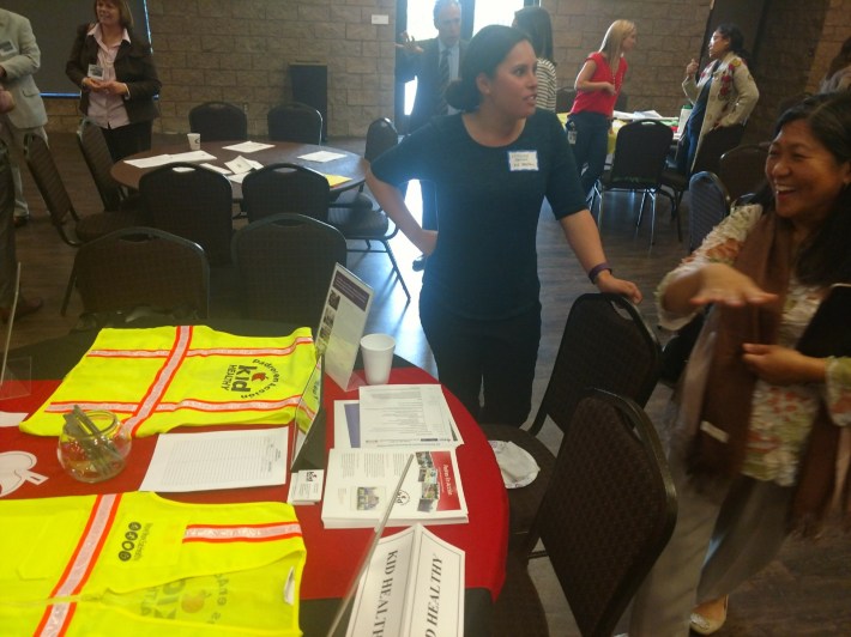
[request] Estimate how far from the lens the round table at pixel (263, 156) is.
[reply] 398 centimetres
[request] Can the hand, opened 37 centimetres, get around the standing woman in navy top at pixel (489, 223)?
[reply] no
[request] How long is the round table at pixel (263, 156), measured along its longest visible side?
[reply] 121 centimetres
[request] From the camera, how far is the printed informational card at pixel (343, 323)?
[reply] 182 centimetres
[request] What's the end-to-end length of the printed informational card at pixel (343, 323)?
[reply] 25 centimetres
